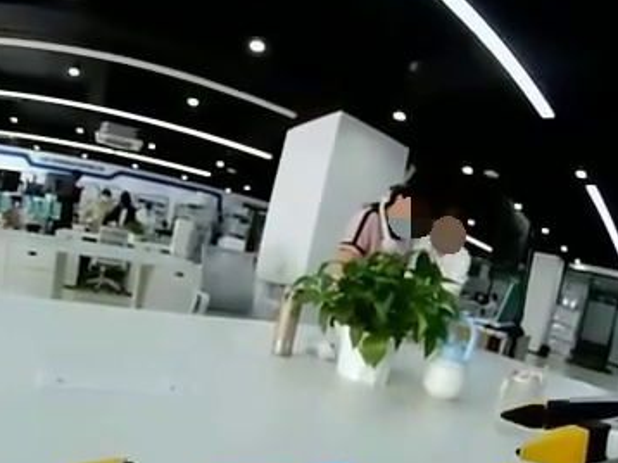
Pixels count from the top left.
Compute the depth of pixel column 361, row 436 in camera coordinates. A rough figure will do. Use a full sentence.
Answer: From the viewpoint of this photo, pixel column 361, row 436 is 0.5 m away.
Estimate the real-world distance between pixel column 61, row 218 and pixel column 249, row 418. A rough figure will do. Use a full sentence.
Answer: The vector from pixel column 61, row 218 to pixel column 249, row 418 has a length of 5.1 m.
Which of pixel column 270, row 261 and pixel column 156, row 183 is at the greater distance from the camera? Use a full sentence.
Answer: As for pixel column 270, row 261 and pixel column 156, row 183, the farther away is pixel column 156, row 183.
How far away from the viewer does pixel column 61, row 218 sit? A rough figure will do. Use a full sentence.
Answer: The distance from the camera to pixel column 61, row 218 is 4.3 m.
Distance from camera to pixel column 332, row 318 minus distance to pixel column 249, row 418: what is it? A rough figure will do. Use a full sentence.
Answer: Pixel column 332, row 318 is farther from the camera than pixel column 249, row 418 by 0.3 m.
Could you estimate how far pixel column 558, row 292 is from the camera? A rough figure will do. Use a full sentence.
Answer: The camera sees pixel column 558, row 292 at a depth of 4.6 m.
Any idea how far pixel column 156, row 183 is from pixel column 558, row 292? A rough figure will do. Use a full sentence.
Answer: The estimated distance from pixel column 558, row 292 to pixel column 156, row 183 is 6.4 m.
